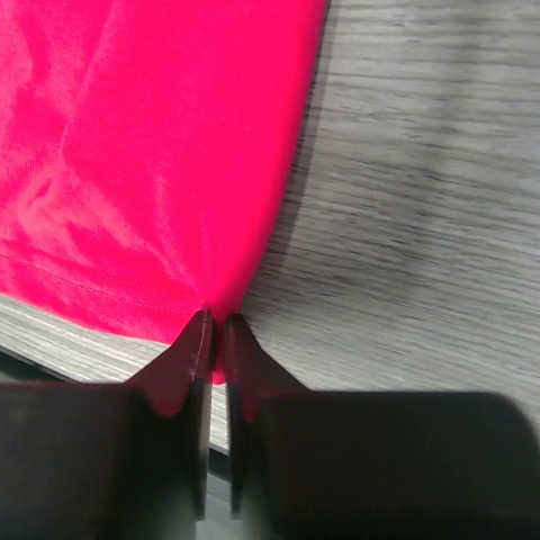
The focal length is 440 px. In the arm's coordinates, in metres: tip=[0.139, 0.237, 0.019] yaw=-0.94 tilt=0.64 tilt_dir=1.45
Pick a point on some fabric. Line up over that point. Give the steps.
Fabric: at (93, 151)
Where the gripper would land: (218, 322)
Offset right in the image ≈ -0.044 m
Offset up in the image ≈ 0.053 m
Image right, in the arm's axes = (cos(yaw), sin(yaw)) = (cos(-0.94), sin(-0.94)) = (0.590, -0.808)
Image up, in the arm's axes = (-sin(yaw), cos(yaw)) = (0.808, 0.590)
Move = offset right * image right + offset up * image up = -0.044 * (0.590, -0.808) + 0.053 * (0.808, 0.590) = (0.017, 0.067) m
New position = tip + move = (0.139, 0.237) + (0.017, 0.067) = (0.156, 0.304) m
Length of the move = sqrt(0.017^2 + 0.067^2) = 0.069 m
Lined up before the move (within 0.02 m)? 0.069 >= 0.02, so no
